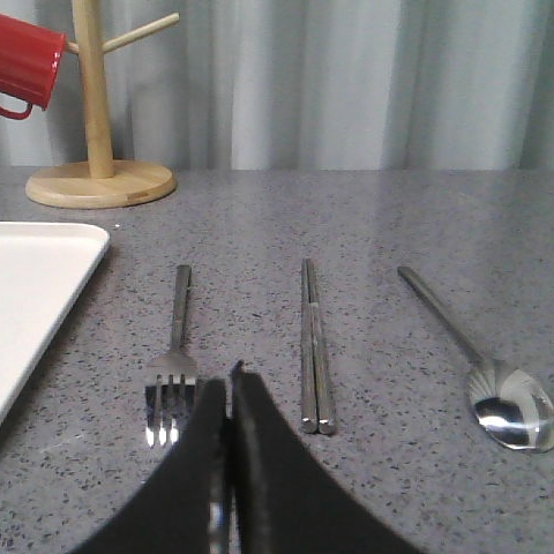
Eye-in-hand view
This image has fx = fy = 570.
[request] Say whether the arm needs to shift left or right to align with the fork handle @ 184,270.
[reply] left
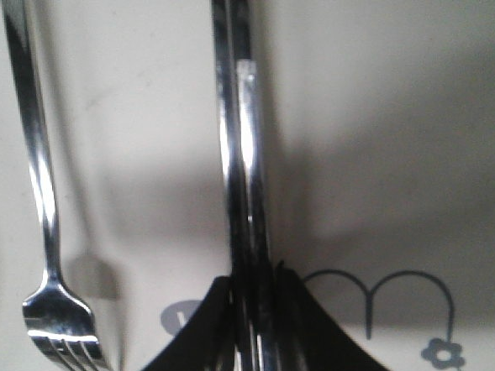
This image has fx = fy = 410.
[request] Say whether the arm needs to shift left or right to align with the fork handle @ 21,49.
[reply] left
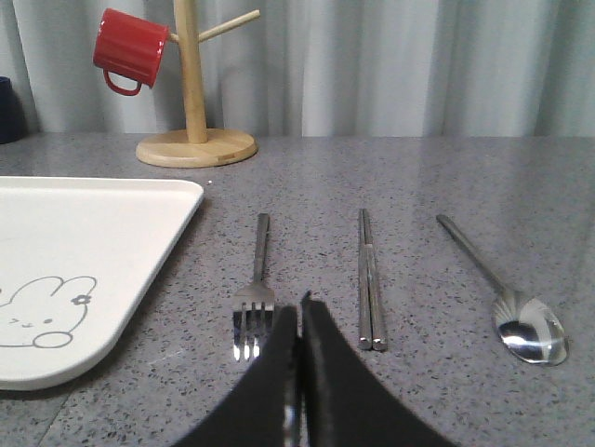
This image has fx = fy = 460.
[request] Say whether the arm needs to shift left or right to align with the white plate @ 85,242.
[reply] left
